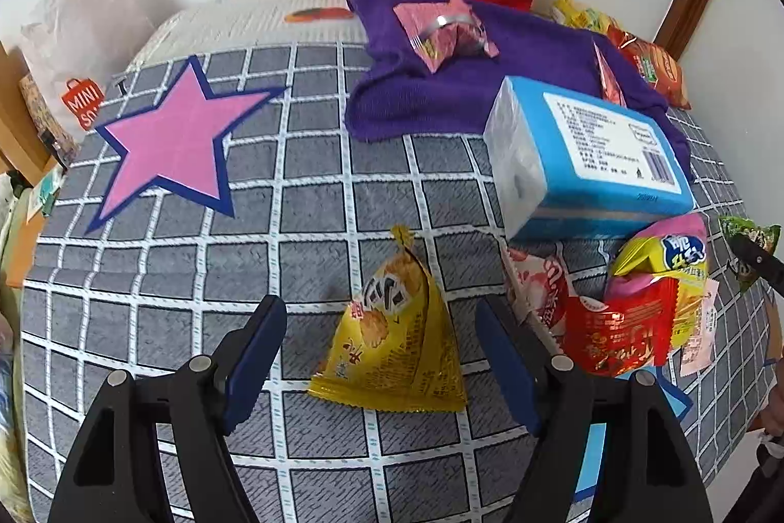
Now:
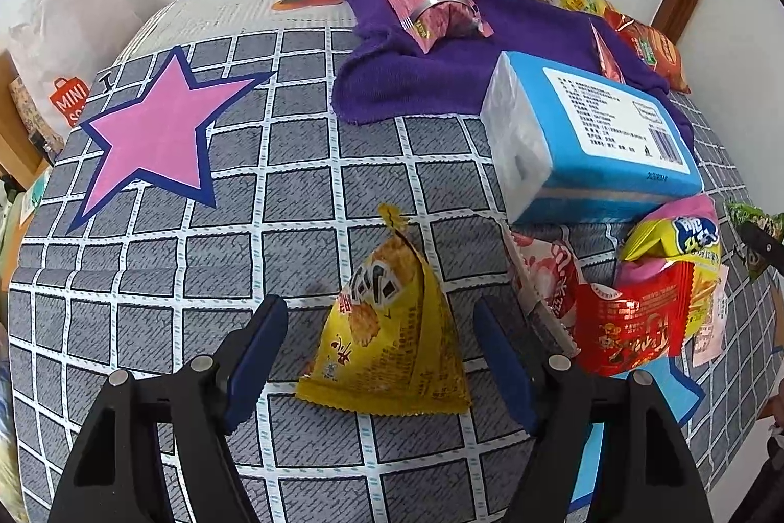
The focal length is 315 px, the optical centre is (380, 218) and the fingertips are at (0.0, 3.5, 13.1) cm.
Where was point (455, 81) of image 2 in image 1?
[461, 103]
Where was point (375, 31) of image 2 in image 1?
[386, 54]
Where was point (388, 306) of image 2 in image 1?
[397, 313]
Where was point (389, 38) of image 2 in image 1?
[400, 61]
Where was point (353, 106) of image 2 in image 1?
[365, 125]
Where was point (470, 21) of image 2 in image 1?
[476, 42]
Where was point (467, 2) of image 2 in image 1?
[474, 23]
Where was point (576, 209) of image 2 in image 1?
[571, 226]
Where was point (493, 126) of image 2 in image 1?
[495, 146]
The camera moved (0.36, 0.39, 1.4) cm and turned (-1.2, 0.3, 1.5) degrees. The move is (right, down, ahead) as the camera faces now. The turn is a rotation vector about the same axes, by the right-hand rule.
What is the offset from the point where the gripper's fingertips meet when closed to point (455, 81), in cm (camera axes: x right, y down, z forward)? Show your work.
In image 1: (461, 103)
Lens distortion: too large to triangulate
Depth ~ 17.9 cm
Right of the camera ~ 4.6 cm
Down from the camera ~ -8.5 cm
Offset = (right, down, depth) - fingertips = (4.6, -8.5, 17.9) - (0.0, 3.5, 13.1) = (4.6, -12.0, 4.8) cm
Between the fingers? no
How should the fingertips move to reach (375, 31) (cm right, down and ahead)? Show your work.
In image 1: (386, 54)
Lens distortion: too large to triangulate
Depth ~ 18.2 cm
Right of the camera ~ -0.4 cm
Down from the camera ~ -12.3 cm
Offset = (right, down, depth) - fingertips = (-0.4, -12.3, 18.2) - (0.0, 3.5, 13.1) = (-0.4, -15.8, 5.1) cm
Between the fingers? no
